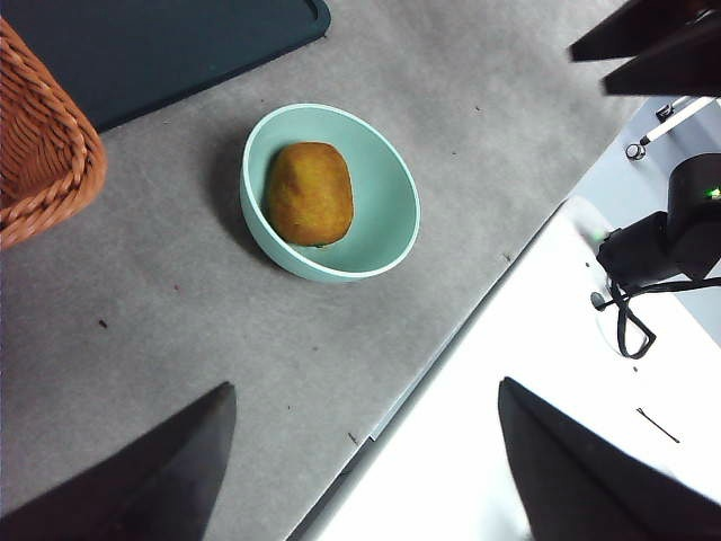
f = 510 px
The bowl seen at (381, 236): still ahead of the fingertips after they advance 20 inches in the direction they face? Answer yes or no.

No

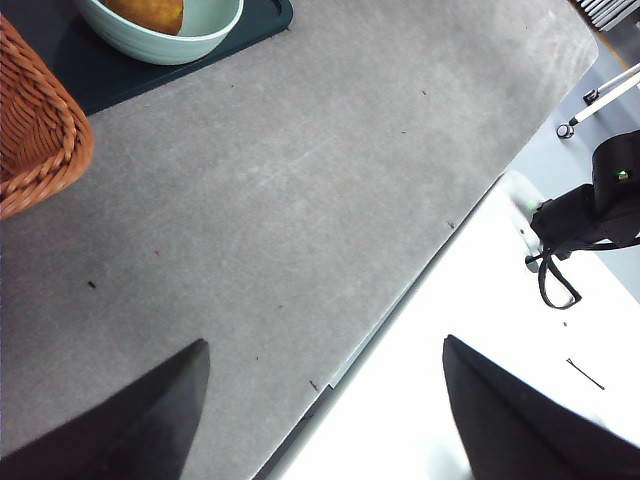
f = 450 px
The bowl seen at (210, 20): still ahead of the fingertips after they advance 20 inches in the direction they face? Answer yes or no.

No

